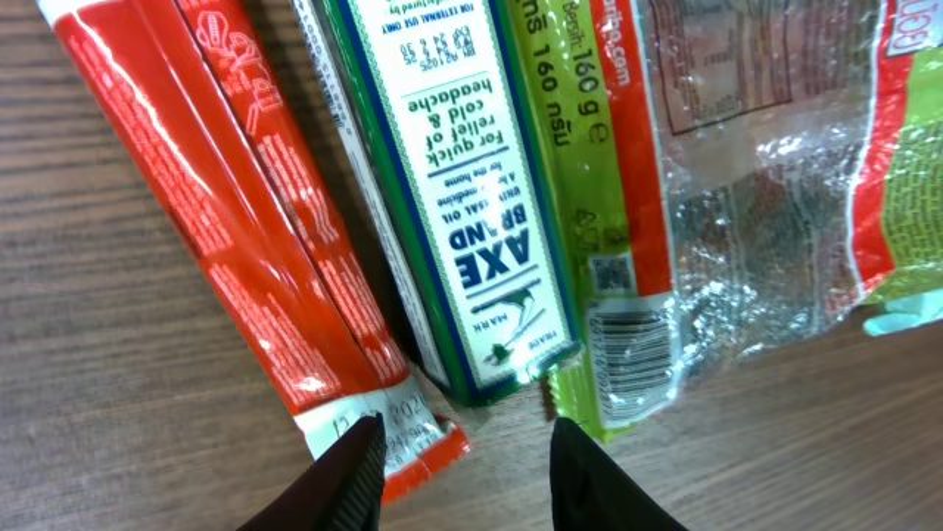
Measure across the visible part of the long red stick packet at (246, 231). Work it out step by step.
Actual size ≈ 2.7 cm
Endpoints: (197, 262), (322, 186)
Apparent size = √((322 − 197)² + (262 − 186)²) = 146 px
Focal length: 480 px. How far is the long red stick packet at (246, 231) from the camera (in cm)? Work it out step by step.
Depth = focal length × actual size / apparent size = 480 × 2.7 / 146 = 8.9 cm
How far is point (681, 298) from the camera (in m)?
0.119
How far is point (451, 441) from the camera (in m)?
0.113
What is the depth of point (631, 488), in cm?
6.4
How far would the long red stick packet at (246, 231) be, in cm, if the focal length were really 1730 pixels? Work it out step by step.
Depth = focal length × actual size / apparent size = 1730 × 2.7 / 146 = 32.0 cm
